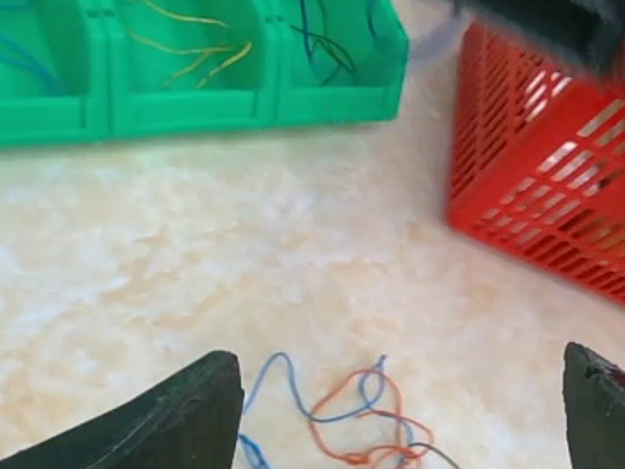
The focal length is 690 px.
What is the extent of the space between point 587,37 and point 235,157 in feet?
1.121

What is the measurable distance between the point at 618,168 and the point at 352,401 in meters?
0.250

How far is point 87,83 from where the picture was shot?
45.3 cm

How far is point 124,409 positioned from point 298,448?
1.164ft

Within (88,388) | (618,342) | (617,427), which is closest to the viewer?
(617,427)

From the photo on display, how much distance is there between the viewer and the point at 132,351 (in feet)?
1.425

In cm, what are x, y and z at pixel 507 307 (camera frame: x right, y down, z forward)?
(16.9, 6.3, 57.9)

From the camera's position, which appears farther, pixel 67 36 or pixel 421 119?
pixel 421 119

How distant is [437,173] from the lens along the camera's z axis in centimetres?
62.2

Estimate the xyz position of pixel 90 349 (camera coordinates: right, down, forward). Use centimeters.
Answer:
(-13.2, 7.0, 42.5)

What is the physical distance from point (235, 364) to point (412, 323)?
39.9 cm

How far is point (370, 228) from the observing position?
1.837 feet

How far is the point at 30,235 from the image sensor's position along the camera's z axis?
445 millimetres

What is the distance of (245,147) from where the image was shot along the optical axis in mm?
547

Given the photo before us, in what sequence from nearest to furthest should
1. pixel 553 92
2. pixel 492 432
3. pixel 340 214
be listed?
pixel 553 92
pixel 492 432
pixel 340 214

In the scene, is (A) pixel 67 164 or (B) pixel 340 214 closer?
(A) pixel 67 164

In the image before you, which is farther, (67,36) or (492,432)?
(492,432)

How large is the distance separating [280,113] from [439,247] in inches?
6.80

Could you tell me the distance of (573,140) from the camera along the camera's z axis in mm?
455

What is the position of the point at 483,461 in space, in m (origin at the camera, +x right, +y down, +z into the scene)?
(0.128, 0.170, 0.496)

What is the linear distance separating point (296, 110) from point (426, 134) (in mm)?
157

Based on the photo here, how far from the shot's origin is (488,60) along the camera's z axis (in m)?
0.610

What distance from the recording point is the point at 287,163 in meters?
0.557
